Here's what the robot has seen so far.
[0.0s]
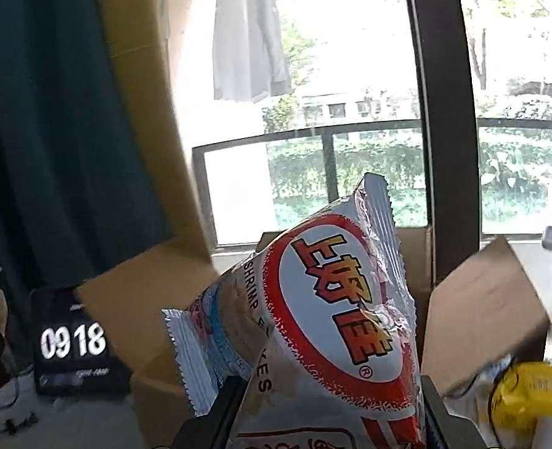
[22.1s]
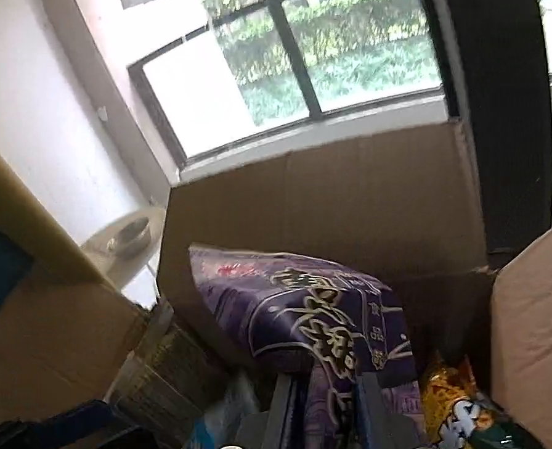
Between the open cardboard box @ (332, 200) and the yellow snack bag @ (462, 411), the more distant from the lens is the open cardboard box.
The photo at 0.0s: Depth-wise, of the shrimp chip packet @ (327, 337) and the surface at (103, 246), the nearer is the shrimp chip packet @ (327, 337).
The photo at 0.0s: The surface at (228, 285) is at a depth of 10.6 centimetres.
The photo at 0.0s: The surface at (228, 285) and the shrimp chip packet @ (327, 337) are 3.6 centimetres apart.
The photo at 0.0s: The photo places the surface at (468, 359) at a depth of 23.0 centimetres.
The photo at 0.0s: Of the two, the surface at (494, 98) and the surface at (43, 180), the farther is the surface at (494, 98).
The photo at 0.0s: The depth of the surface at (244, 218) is 217.0 centimetres.
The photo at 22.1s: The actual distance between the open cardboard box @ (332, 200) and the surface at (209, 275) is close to 14.3 centimetres.
